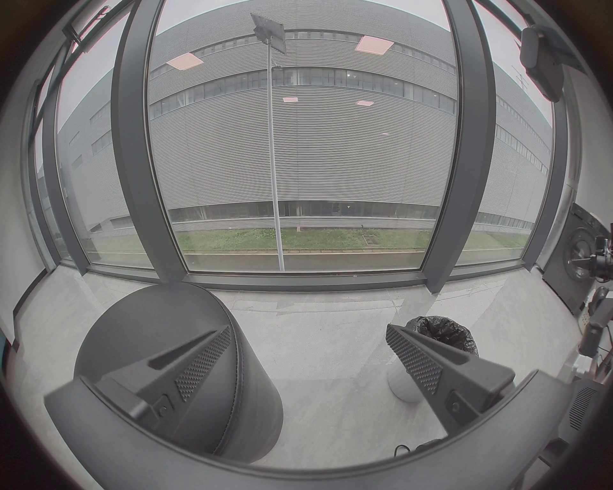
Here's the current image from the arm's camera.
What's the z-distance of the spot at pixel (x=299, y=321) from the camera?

Around 25.9 in.

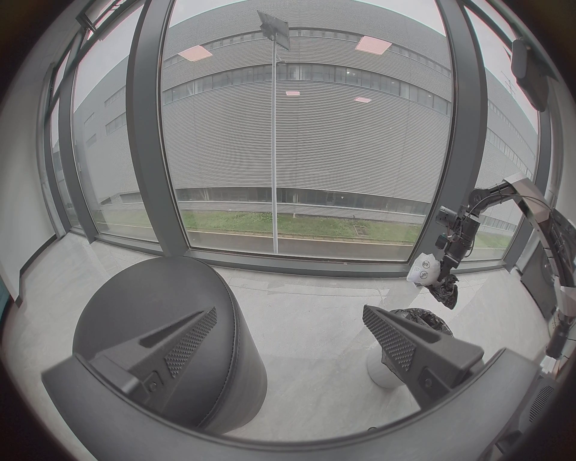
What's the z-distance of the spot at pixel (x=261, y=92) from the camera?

Around 17.7 in.

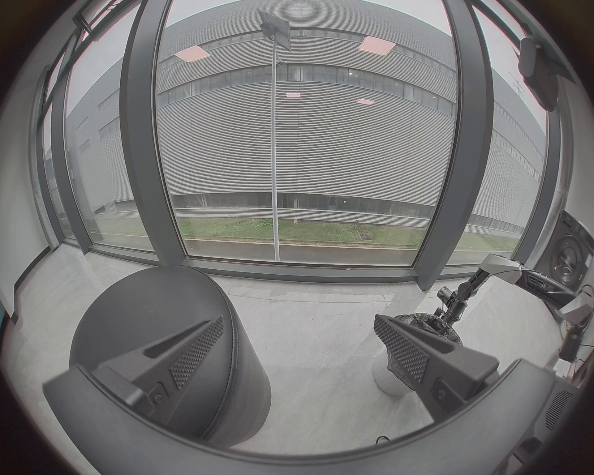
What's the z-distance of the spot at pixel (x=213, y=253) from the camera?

Around 32.4 in.

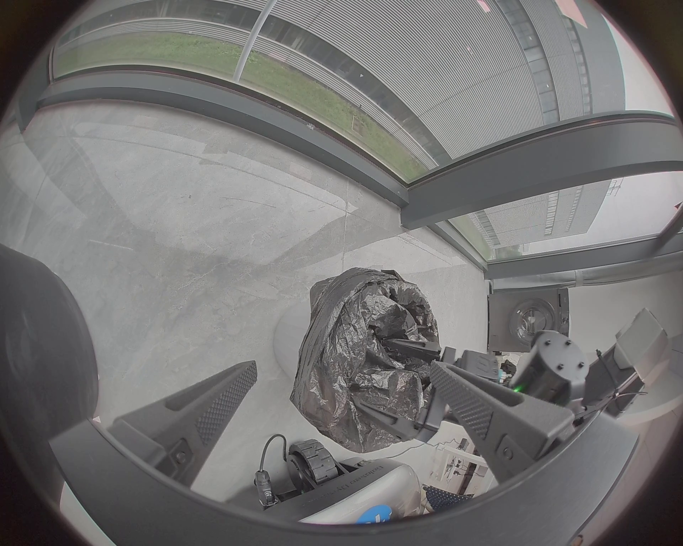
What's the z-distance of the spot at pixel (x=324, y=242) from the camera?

Around 18.0 in.

